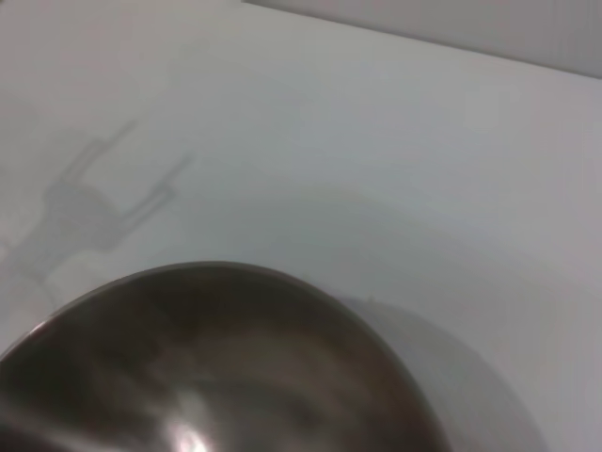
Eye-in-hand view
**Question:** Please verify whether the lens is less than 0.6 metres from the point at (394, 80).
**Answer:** yep

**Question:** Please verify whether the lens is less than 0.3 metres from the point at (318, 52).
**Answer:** nope

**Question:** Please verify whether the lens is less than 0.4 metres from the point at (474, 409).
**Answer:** yep

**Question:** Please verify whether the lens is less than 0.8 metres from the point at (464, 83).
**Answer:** yep

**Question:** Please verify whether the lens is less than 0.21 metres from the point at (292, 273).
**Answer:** nope

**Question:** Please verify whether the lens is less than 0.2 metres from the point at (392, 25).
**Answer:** nope

